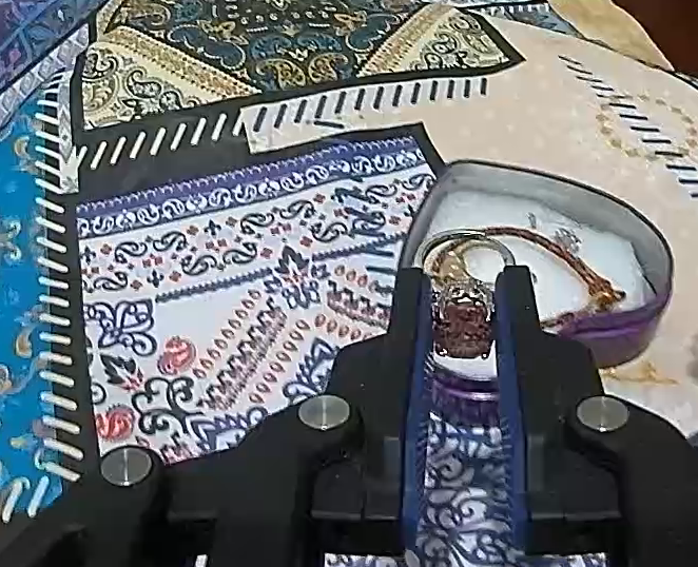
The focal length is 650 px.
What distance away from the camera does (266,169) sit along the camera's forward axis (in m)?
0.286

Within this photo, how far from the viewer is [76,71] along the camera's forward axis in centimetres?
30.4

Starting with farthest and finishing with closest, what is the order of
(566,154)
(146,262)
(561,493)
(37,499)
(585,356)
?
(566,154) > (146,262) > (37,499) > (585,356) > (561,493)

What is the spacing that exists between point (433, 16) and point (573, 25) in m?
0.230

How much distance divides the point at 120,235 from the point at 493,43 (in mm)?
230

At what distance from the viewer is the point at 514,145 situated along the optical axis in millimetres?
293

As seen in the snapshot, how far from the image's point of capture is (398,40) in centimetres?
33.4

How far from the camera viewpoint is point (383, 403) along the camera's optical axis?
8.9 cm

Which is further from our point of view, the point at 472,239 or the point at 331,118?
the point at 331,118

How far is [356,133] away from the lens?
297 mm

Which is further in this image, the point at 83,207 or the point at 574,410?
the point at 83,207

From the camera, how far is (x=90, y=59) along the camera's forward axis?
308mm

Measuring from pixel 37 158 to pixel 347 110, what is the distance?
15.3 cm

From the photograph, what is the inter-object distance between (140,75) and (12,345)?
14.9 centimetres

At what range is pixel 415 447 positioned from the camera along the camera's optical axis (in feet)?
0.274

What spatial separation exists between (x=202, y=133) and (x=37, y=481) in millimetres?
174

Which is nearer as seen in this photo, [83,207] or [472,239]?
[472,239]

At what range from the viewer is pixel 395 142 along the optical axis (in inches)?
11.77

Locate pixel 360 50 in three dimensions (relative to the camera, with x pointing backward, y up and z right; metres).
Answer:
(-0.325, 0.122, 0.004)

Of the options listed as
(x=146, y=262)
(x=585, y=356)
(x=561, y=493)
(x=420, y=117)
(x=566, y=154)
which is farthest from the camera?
(x=420, y=117)

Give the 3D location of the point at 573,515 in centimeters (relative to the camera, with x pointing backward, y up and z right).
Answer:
(-7.0, -2.9, 2.5)

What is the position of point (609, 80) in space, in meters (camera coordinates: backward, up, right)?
(-0.317, 0.107, 0.140)
